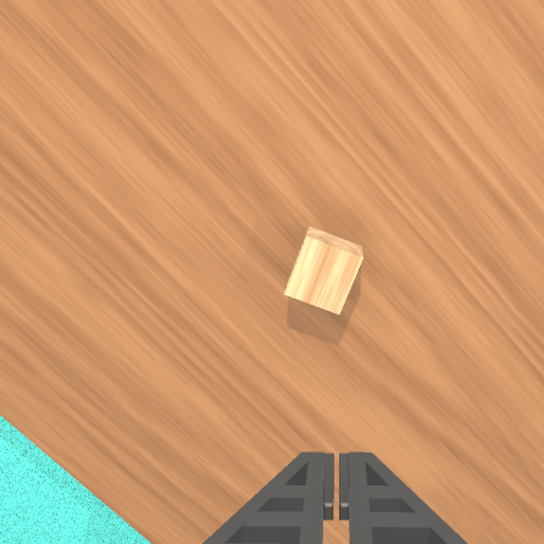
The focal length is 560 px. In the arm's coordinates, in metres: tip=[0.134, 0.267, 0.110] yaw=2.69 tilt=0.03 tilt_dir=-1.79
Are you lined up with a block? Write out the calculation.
Block: at (325, 270)
Spot straight below the gripper: (340, 274)
Offset right in the picture: about -0.007 m
Offset up in the picture: about 0.002 m
Picture right, in the arm's axes = (cos(yaw), sin(yaw)) = (cos(2.69), sin(2.69)) = (-0.900, 0.436)
Picture up, in the arm's axes = (-sin(yaw), cos(yaw)) = (-0.436, -0.900)
Move = offset right * picture right + offset up * picture up = -0.007 * (-0.900, 0.436) + 0.002 * (-0.436, -0.900) = (0.005, -0.005) m
Target = tip + move = (0.134, 0.267) + (0.005, -0.005) = (0.139, 0.262) m
Length of the move = sqrt(0.005^2 + (-0.005)^2) = 0.007 m
Lined up (within 0.02 m)? 0.007 < 0.02, so yes
